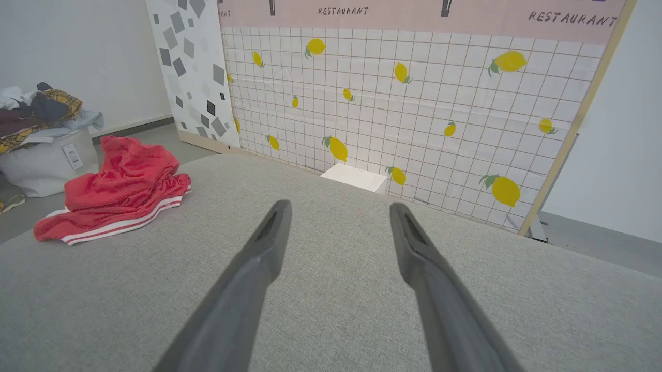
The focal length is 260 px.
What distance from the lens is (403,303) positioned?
251mm

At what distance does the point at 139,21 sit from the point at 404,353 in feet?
7.153

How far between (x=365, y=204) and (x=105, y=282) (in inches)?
13.41

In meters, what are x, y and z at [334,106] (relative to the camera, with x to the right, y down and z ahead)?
(0.011, -0.297, 0.963)

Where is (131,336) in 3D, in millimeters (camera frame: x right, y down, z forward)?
(-179, 135, 220)

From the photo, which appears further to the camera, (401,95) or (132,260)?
(401,95)

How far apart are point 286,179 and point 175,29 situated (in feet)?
4.016

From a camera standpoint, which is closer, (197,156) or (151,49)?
(197,156)

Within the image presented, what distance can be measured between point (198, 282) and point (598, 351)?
1.255 ft

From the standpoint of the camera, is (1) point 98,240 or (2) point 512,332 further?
(1) point 98,240

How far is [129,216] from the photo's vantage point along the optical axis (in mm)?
332

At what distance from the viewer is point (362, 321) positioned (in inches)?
9.21

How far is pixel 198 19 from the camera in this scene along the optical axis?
1.098 m

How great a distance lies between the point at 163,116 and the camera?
187.4 centimetres

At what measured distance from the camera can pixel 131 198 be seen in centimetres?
33.3

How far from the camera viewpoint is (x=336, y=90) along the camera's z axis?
3.049ft

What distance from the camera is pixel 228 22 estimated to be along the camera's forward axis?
1.031 metres
